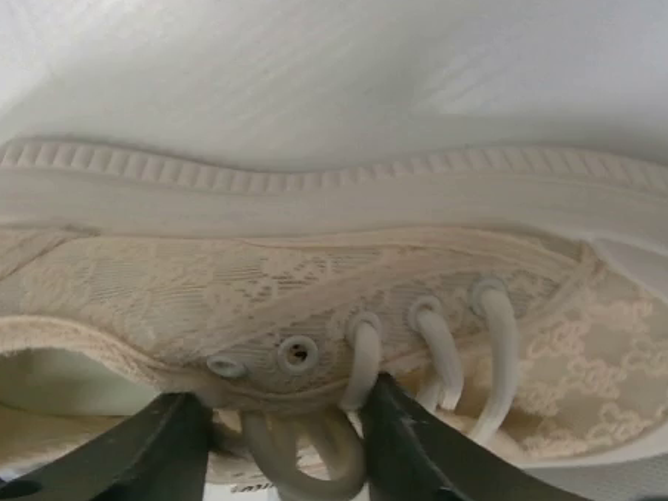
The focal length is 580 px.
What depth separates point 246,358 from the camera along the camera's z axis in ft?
0.386

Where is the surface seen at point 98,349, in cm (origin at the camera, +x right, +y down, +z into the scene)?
(-4.9, 2.0, 11.6)

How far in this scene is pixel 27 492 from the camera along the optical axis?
0.064 meters

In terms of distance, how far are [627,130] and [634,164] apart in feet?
0.068

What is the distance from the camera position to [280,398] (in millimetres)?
121

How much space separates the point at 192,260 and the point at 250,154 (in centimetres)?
6.2

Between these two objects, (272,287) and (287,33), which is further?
(287,33)

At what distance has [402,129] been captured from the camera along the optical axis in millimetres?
172

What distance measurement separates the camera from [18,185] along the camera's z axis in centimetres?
14.1

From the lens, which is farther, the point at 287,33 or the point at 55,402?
the point at 287,33

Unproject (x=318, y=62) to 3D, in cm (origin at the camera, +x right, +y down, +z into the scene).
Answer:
(-0.4, -5.1, 16.3)

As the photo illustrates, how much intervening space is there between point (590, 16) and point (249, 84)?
9.2 cm

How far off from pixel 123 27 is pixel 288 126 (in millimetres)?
52

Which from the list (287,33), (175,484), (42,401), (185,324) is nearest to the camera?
(175,484)

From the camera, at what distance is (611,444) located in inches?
6.21

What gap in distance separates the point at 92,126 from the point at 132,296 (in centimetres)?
7.8

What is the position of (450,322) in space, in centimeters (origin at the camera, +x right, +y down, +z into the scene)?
(2.5, 1.6, 12.8)

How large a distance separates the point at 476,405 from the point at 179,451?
0.260 feet

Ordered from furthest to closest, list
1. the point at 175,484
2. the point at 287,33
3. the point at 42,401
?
the point at 287,33, the point at 42,401, the point at 175,484

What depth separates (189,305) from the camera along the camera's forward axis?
118 mm

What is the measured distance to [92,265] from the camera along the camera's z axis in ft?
0.405

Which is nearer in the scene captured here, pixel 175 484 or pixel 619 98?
pixel 175 484

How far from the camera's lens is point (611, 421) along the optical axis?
0.509ft
